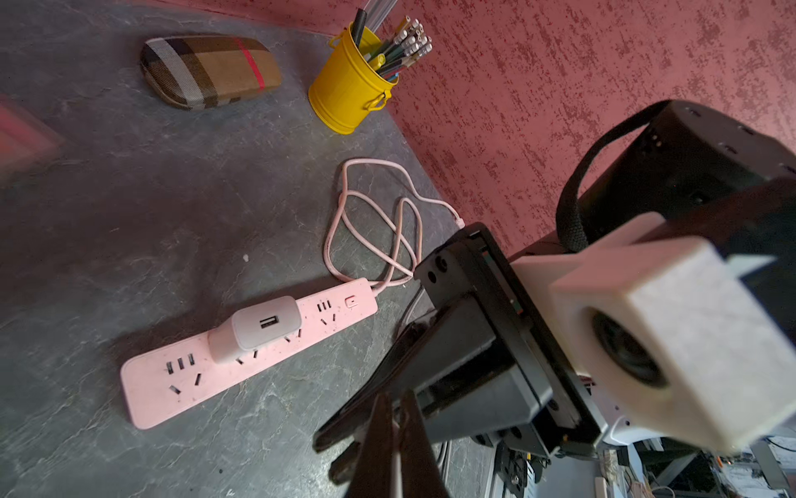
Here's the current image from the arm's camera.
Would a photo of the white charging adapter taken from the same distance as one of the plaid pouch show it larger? No
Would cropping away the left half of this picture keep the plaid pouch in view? No
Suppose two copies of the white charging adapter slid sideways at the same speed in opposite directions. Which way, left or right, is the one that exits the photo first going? Left
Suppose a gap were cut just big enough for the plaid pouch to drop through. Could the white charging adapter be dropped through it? Yes
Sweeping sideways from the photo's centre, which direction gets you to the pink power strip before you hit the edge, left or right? Left
